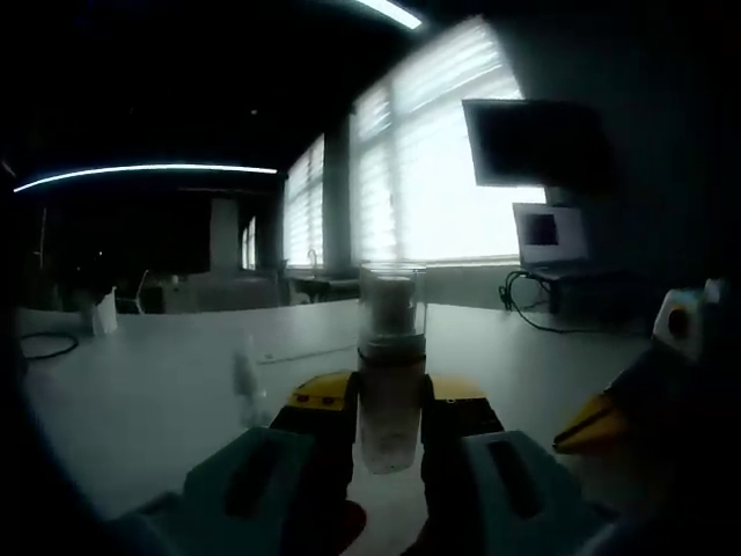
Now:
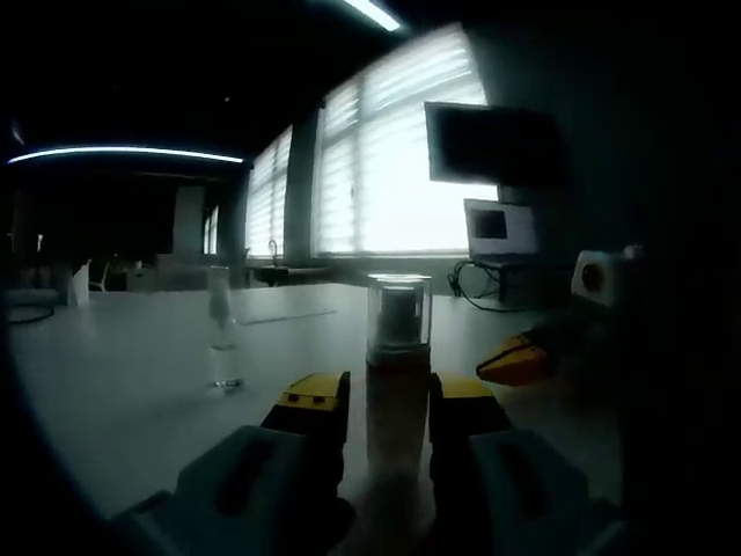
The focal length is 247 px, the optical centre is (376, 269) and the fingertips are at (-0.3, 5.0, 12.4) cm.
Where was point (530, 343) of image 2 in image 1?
[612, 405]
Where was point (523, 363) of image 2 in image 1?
[608, 434]
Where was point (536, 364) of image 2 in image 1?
[620, 435]
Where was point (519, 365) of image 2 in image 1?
[603, 437]
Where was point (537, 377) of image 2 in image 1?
[615, 442]
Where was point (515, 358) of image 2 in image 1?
[601, 428]
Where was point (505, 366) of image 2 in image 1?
[590, 439]
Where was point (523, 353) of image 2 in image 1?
[608, 422]
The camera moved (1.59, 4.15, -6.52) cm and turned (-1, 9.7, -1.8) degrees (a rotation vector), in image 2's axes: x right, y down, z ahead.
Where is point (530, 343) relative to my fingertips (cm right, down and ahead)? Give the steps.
Match in image 1: (612, 405)
Lens distortion: too large to triangulate
Depth ≈ 18.3 cm
Right of the camera ≈ 13.9 cm
Down from the camera ≈ 6.7 cm
Offset = (right, down, depth) - fingertips = (13.9, 6.7, 18.3) - (-0.3, 5.0, 12.4) = (14.2, 1.7, 5.9) cm
Between the fingers? no
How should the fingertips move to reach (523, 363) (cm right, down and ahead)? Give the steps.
Match in image 1: (608, 434)
Lens distortion: too large to triangulate
Depth ≈ 16.2 cm
Right of the camera ≈ 11.9 cm
Down from the camera ≈ 7.5 cm
Offset = (right, down, depth) - fingertips = (11.9, 7.5, 16.2) - (-0.3, 5.0, 12.4) = (12.2, 2.5, 3.8) cm
Between the fingers? no
